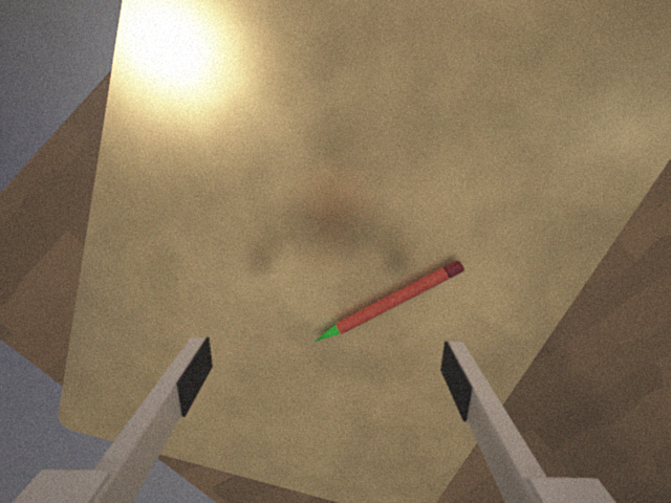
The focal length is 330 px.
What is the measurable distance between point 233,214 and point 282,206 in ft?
0.089

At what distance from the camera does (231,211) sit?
0.181 m

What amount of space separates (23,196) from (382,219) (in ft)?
0.630

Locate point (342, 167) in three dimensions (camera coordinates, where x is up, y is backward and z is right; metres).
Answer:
(0.044, -0.173, 0.004)

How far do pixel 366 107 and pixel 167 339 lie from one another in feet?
0.581

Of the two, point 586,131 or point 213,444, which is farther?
point 213,444

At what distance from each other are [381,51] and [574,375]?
0.227 metres

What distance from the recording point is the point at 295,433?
0.230 m

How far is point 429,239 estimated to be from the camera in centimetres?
18.6

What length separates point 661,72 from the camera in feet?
0.525

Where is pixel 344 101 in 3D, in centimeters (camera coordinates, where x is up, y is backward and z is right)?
(7.3, -16.3, 0.4)

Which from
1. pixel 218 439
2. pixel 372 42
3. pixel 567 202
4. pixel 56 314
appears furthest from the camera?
pixel 218 439

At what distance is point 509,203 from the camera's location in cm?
18.0

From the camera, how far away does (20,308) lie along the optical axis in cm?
20.0

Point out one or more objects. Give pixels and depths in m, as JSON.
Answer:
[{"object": "pen", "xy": [394, 299], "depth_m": 0.190}]

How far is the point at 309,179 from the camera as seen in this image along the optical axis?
17.5 cm

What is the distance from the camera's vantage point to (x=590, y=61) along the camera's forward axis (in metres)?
0.158
